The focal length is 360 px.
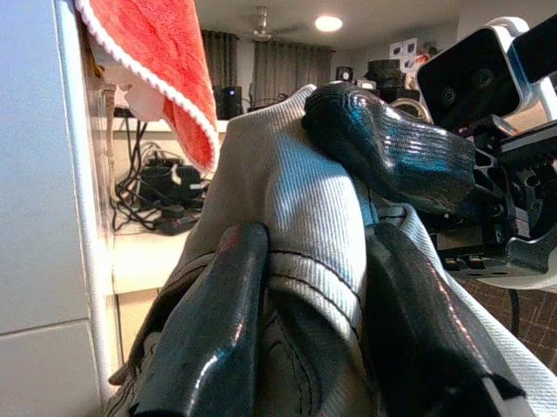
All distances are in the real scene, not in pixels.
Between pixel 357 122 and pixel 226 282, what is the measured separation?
46 millimetres

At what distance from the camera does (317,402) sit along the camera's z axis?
0.066 metres

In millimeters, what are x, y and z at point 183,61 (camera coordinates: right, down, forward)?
(-88, -132, 307)

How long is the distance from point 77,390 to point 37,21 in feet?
0.828

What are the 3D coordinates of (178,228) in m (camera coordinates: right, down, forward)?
(-0.179, 0.031, 0.604)

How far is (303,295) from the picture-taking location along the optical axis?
2.72 inches

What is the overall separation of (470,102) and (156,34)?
0.842 ft

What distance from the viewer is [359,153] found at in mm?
82

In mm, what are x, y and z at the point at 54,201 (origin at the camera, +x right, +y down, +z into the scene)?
(-149, -6, 226)

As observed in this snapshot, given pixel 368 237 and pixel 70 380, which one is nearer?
pixel 368 237

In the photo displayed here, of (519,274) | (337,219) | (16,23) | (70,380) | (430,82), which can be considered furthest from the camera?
(70,380)

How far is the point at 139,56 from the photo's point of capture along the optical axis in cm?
28.2

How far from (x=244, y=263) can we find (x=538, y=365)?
3.06 inches

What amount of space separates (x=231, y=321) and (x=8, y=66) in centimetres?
23.0

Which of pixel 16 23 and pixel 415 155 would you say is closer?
pixel 415 155

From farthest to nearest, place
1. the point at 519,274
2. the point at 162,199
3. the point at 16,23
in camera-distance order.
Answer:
the point at 162,199 → the point at 16,23 → the point at 519,274

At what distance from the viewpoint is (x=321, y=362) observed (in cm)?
6.7

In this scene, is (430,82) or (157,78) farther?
(157,78)

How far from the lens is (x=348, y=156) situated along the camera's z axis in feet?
0.275

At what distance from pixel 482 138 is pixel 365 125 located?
0.246 ft

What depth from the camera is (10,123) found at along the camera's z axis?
207 millimetres

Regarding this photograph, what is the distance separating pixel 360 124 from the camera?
3.18 inches

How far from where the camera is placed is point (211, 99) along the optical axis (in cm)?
33.0
